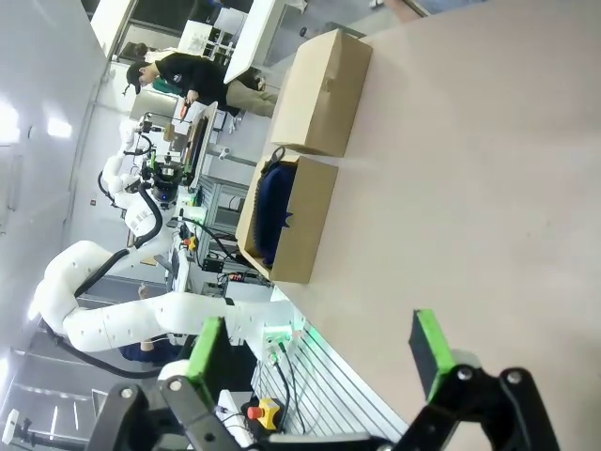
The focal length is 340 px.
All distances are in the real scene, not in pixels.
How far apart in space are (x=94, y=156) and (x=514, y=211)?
5.386 meters

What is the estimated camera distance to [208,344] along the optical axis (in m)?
0.118

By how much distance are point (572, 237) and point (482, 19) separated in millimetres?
326

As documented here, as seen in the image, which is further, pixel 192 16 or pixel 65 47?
pixel 192 16

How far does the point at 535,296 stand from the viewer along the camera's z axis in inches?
10.84

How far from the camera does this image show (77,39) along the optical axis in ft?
8.871

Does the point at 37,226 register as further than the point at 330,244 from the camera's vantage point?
Yes

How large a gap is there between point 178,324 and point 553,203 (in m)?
0.783

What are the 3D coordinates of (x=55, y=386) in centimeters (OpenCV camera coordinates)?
(-245.7, 154.8, 251.9)

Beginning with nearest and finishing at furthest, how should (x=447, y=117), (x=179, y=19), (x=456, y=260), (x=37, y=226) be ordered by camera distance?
1. (x=456, y=260)
2. (x=447, y=117)
3. (x=37, y=226)
4. (x=179, y=19)

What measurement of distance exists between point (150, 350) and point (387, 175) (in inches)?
114.40

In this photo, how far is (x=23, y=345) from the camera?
265.8 centimetres

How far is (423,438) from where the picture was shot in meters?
0.076

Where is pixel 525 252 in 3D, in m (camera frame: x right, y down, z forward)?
(0.230, 0.021, 0.295)

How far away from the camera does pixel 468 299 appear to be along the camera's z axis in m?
0.349

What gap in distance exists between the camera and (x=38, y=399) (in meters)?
2.256

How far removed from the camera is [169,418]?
9.2 cm

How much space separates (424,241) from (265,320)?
60.9 centimetres

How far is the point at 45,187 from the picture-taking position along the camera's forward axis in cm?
314.0

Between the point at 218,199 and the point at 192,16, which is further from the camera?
the point at 192,16

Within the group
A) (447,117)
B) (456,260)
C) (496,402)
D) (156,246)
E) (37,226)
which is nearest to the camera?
(496,402)

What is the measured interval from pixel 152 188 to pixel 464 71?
832 mm

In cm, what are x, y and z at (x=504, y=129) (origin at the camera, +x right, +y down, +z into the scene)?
(23.7, -11.9, 33.3)
